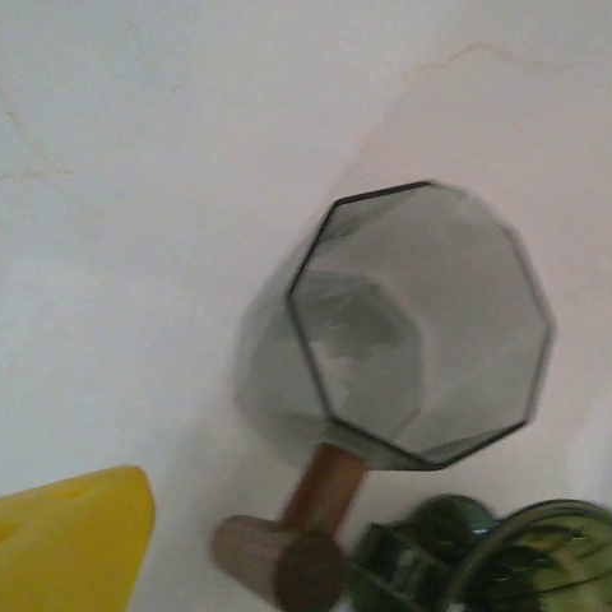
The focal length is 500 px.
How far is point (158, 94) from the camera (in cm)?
22.8
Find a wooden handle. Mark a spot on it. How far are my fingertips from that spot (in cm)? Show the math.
Where the fingertips would meet: at (388, 492), depth: about 9.4 cm
Wooden handle: at (319, 504), depth: about 13.0 cm
Forward = object depth - fingertip depth = 13.0 - 9.4 = 3.6 cm
Right of the fingertips: about -1.8 cm
Down from the fingertips: about 1.7 cm
Distance = sqrt(forward^2 + right^2 + down^2) = sqrt(3.6^2 + (-1.8)^2 + 1.7^2) = 4.4 cm
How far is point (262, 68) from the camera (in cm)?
25.2
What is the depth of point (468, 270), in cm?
16.6
